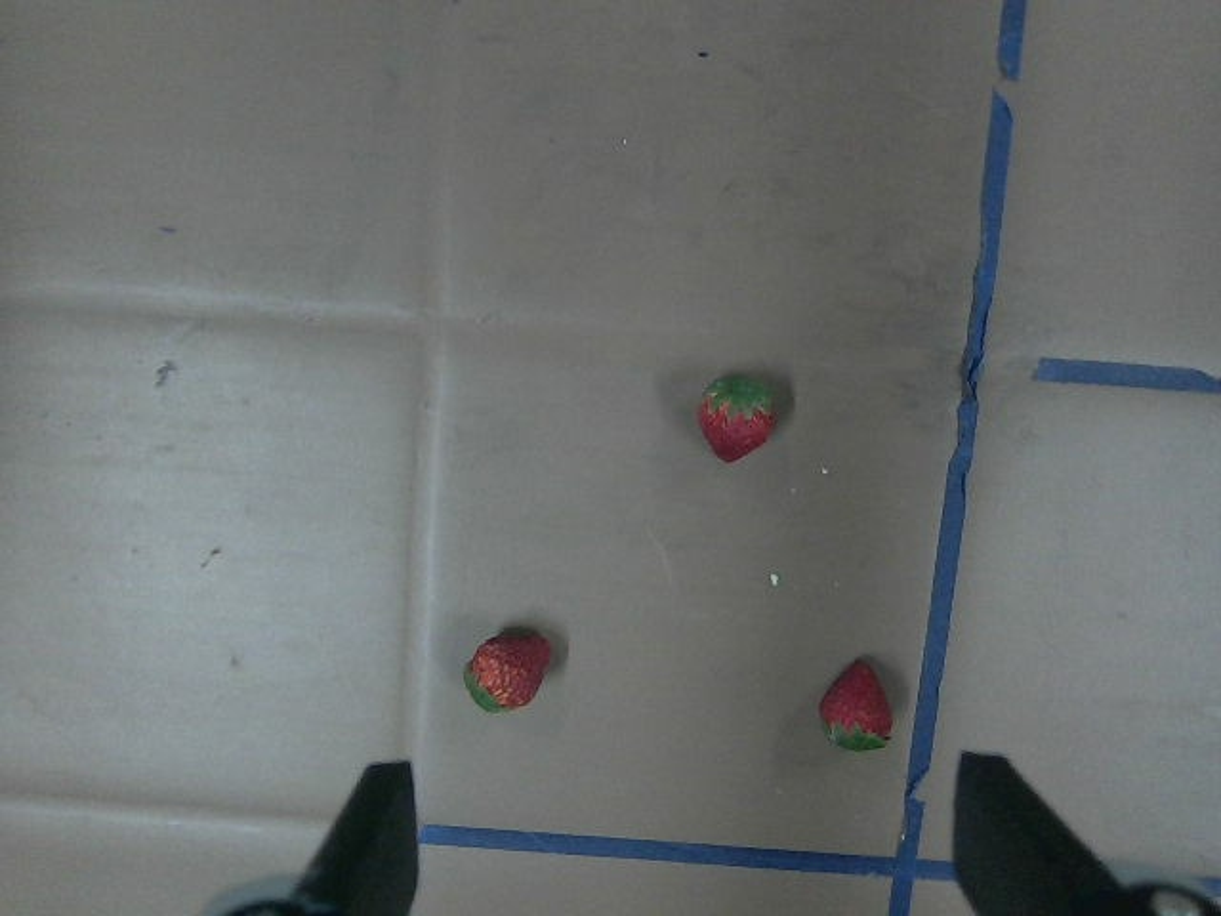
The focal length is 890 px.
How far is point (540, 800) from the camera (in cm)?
40.1
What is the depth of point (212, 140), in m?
0.362
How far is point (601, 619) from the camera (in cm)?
38.9
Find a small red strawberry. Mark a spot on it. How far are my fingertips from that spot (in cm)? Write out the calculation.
Where the fingertips would meet: pixel (680, 779), depth ≈ 16.0 cm
Small red strawberry: pixel (506, 668), depth ≈ 36.3 cm
Ahead = object depth - fingertip depth = 36.3 - 16.0 = 20.3 cm
Right of the fingertips ≈ -5.6 cm
Down from the fingertips ≈ 2.7 cm
Total distance = √(ahead² + right² + down²) = √(20.3² + (-5.6)² + 2.7²) = 21.2 cm
